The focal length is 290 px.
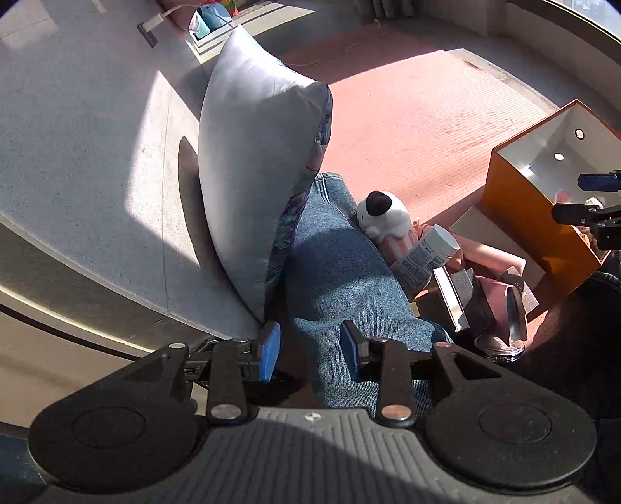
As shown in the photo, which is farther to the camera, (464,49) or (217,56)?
(217,56)

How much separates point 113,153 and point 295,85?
212 mm

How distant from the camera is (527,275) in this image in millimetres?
315

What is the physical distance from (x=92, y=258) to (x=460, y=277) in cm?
36.4

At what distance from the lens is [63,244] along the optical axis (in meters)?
0.145

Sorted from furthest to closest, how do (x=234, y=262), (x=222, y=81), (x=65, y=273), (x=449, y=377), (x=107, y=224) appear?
(x=234, y=262), (x=222, y=81), (x=107, y=224), (x=65, y=273), (x=449, y=377)

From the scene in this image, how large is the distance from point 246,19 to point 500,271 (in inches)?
90.88

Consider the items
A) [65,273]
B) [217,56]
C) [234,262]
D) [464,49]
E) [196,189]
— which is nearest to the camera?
[65,273]

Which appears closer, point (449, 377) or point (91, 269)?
point (449, 377)

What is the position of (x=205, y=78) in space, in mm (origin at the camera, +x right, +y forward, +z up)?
(-496, 1085, 831)

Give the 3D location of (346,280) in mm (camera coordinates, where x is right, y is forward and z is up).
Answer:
(35, 304, -23)

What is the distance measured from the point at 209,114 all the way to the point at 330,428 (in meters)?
0.339

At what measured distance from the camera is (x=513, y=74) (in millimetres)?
536

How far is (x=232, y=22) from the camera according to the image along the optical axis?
167.9 centimetres

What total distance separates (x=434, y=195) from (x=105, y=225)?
46.1 cm

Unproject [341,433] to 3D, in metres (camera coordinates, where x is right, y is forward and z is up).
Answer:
(0.006, 0.054, -0.037)

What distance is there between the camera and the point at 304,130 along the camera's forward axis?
0.217 metres

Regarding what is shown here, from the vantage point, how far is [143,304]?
0.702 ft

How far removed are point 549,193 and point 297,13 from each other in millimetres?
1680

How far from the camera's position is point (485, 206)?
0.409 metres

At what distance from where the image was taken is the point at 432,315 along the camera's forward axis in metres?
0.308

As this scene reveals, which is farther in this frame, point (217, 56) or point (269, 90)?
point (217, 56)

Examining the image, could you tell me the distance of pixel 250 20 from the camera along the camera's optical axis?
1511 mm
